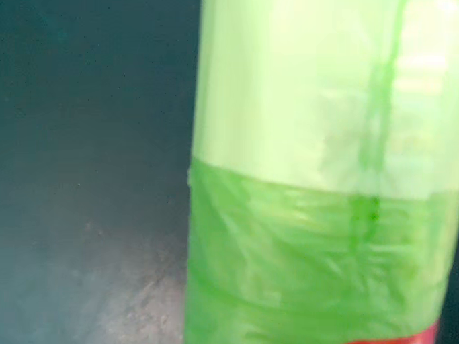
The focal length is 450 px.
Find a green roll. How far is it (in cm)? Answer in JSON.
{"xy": [345, 53], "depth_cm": 5.5}
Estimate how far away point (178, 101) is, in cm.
12.8
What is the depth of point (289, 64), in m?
0.06
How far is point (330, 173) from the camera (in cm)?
5.7
